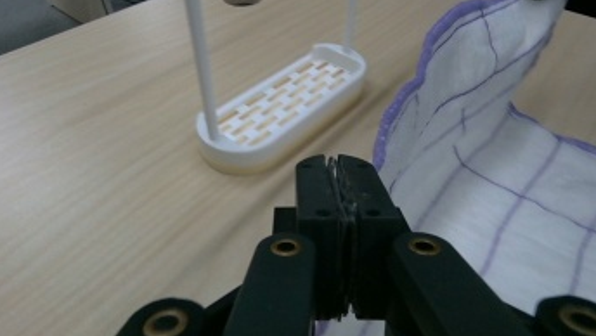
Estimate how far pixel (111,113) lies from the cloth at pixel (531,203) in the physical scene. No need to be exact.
Around 0.33 metres, point to point.
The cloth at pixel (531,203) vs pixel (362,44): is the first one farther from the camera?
nope
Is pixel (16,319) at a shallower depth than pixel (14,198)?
yep
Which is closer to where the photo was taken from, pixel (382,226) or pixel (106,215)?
The closer one is pixel (382,226).
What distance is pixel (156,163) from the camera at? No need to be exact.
Approximately 0.28 metres.
